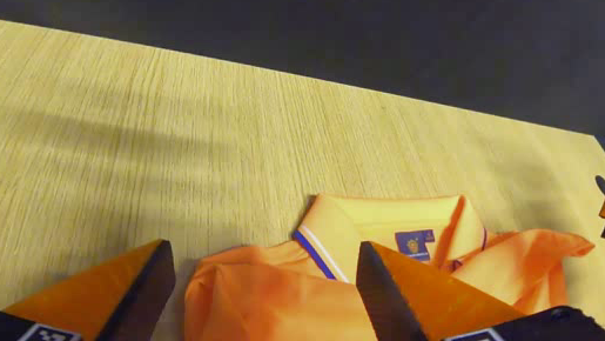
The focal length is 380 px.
**Looking at this photo, what's the depth of the point at (336, 164)?
1. 0.212 m 2. 0.308 m**
2. 0.308 m

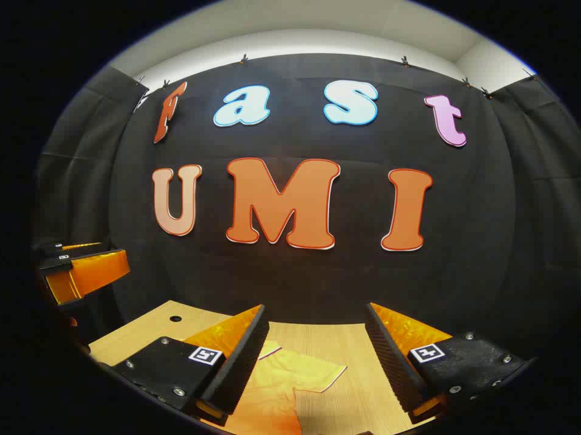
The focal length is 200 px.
**Looking at this photo, what's the depth of the point at (197, 157)?
1. 0.966 m 2. 0.632 m**
2. 0.632 m

